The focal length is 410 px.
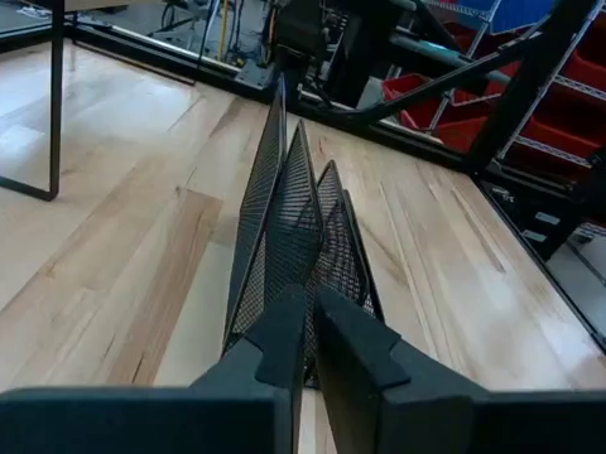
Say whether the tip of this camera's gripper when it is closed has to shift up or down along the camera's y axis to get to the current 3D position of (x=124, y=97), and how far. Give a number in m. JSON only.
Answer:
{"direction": "up", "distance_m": 0.176}

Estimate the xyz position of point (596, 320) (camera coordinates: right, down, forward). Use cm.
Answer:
(35.3, 11.4, 51.6)

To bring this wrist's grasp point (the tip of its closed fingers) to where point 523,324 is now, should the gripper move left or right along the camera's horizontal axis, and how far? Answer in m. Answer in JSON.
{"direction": "right", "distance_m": 0.218}

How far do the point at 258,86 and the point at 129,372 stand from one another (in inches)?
21.70

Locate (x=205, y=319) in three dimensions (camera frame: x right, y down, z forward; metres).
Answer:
(-0.062, 0.058, 0.252)

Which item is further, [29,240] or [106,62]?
[106,62]

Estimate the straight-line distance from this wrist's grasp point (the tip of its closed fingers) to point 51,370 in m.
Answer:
0.159

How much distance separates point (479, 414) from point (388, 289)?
357 millimetres

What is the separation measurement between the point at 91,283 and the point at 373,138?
0.610 m

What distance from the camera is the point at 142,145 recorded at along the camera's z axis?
39.5cm

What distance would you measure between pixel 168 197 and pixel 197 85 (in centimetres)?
33.4

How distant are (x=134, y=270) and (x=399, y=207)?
382mm

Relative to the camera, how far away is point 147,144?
0.401 meters

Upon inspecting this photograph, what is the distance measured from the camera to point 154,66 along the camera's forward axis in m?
0.643

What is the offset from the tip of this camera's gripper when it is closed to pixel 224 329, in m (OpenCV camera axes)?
(-0.051, 0.044, 0.143)

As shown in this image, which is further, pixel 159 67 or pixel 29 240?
pixel 159 67

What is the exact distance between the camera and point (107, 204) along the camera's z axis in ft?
1.008

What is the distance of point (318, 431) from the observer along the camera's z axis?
0.714ft

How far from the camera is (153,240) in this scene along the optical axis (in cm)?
29.3

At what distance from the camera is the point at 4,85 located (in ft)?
1.305

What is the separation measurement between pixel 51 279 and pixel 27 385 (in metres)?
0.072

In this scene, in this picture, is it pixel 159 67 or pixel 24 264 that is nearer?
pixel 24 264

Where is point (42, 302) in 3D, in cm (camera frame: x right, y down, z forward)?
(-14.9, 4.3, 22.0)

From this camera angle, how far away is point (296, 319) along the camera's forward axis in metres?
0.082

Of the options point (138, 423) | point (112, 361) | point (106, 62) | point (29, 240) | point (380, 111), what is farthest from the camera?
point (380, 111)

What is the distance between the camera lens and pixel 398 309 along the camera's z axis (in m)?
0.365

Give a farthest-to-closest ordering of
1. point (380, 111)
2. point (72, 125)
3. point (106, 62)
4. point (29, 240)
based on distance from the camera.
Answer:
point (380, 111), point (106, 62), point (72, 125), point (29, 240)
